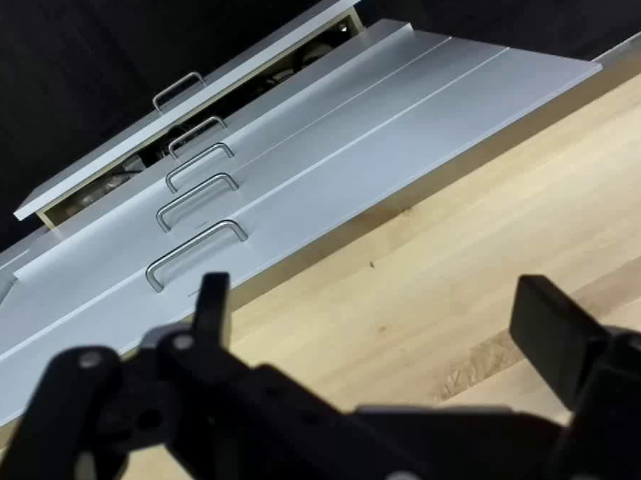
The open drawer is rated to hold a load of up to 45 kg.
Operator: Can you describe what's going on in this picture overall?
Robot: A black gripper is held over a pale wooden surface, seen at a tilted angle. Beyond the edge of the wood is a stack of grey drawers with metal bar handles. One of the drawers is pulled open, with some items visible inside, and the floor beyond is dark.
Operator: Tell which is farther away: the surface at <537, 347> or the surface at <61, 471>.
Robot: the surface at <537, 347>
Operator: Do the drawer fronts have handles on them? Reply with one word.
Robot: Yes
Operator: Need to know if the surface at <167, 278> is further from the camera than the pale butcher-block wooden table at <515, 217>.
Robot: yep
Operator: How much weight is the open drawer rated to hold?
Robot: Up to 45 kg
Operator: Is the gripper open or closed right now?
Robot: The gripper is open.
